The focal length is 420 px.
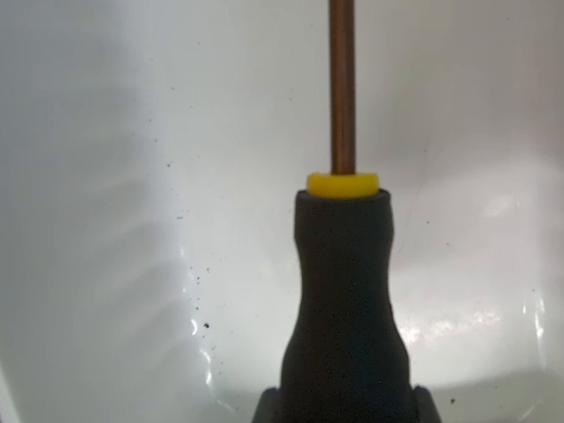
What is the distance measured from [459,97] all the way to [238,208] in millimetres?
85

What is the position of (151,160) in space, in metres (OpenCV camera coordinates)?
(-0.045, -0.018, 0.162)

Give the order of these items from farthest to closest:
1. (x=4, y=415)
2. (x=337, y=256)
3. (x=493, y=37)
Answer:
(x=4, y=415) > (x=493, y=37) > (x=337, y=256)

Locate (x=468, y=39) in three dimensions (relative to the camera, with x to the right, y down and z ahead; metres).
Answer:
(0.057, -0.049, 0.116)

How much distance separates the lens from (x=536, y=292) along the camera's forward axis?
133 millimetres

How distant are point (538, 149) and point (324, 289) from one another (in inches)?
3.39

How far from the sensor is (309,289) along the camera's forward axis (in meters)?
0.082

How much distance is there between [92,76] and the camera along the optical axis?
0.148 metres

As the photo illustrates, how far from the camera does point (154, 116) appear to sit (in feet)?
0.518

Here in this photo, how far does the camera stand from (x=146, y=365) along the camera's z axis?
165 millimetres

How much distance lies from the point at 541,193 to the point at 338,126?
0.271ft

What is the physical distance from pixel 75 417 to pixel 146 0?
4.85 inches

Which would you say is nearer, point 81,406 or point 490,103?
point 490,103

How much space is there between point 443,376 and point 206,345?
0.308 ft

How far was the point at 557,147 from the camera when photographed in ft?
0.366

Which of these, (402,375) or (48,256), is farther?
(48,256)

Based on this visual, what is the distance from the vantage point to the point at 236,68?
143mm

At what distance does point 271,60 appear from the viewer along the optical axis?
139 millimetres

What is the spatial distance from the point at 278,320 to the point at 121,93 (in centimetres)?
9.5

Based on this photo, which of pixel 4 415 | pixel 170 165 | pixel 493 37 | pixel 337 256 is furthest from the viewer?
pixel 170 165

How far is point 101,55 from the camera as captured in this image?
0.150 meters

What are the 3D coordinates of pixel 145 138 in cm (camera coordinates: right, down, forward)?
(-4.6, -2.5, 16.0)

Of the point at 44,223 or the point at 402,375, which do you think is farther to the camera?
the point at 44,223
